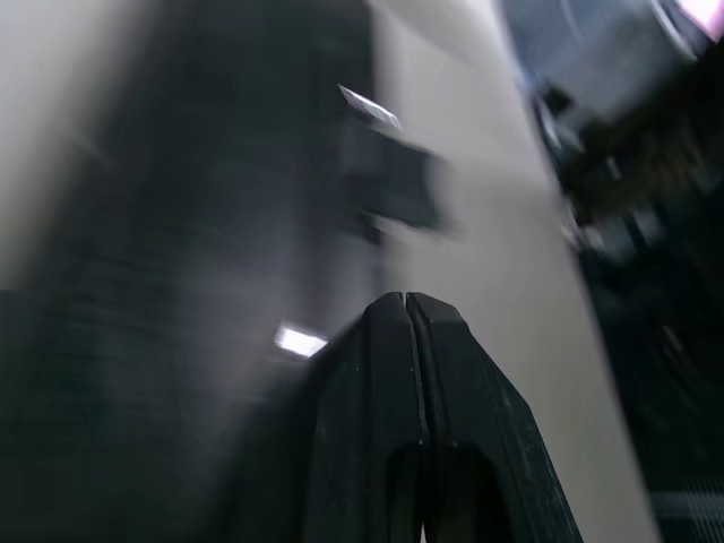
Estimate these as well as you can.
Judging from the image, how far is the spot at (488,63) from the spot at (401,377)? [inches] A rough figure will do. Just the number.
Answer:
10
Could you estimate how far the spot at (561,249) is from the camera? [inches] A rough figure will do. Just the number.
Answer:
9
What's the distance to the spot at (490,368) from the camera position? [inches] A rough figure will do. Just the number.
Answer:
3
